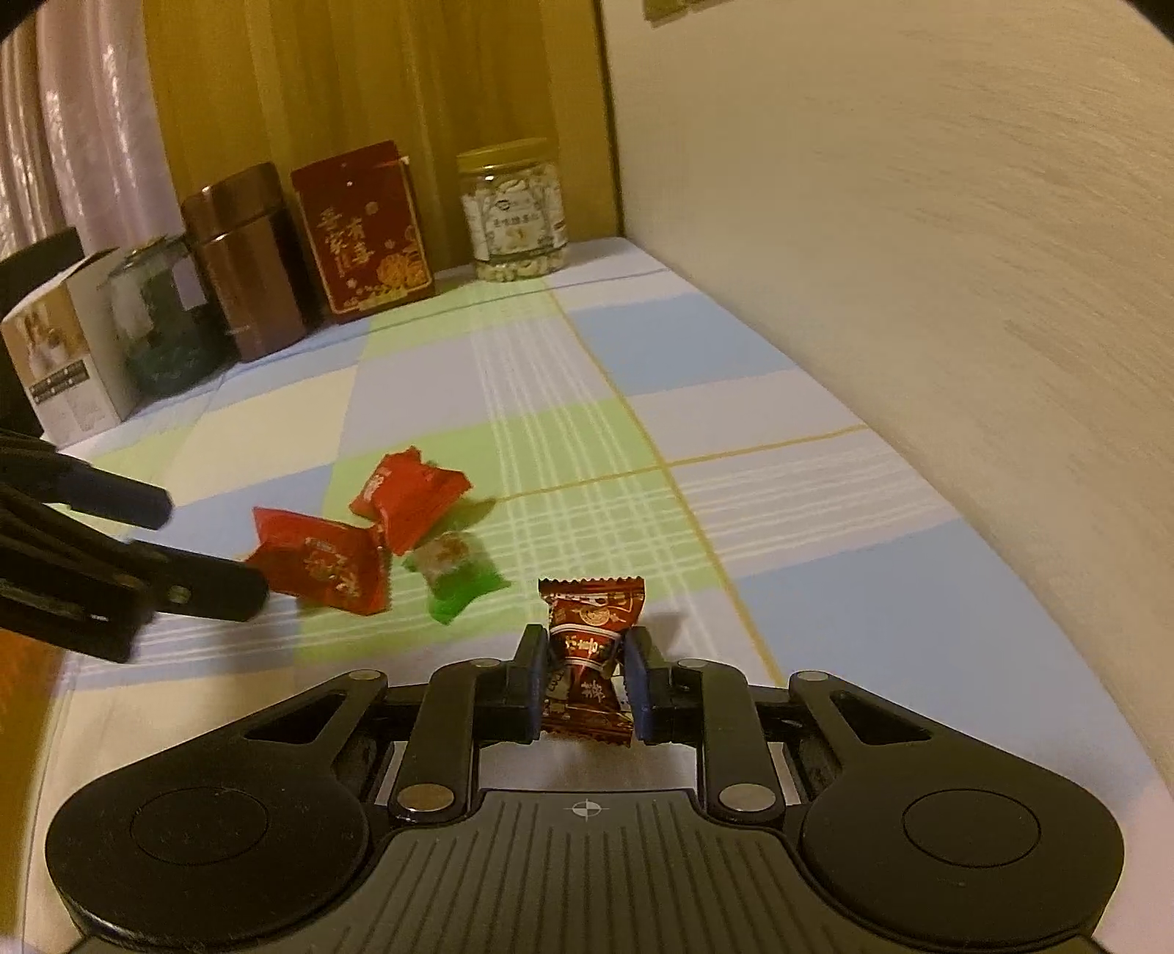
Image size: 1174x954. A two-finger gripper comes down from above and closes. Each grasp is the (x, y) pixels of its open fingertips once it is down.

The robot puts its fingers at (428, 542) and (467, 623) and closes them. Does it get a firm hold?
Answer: No

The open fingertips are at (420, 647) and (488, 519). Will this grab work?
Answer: Yes

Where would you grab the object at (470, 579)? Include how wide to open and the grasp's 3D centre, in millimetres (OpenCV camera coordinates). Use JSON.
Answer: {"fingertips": [[406, 607], [497, 539]], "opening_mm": 48, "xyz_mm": [-54, 26, 220]}

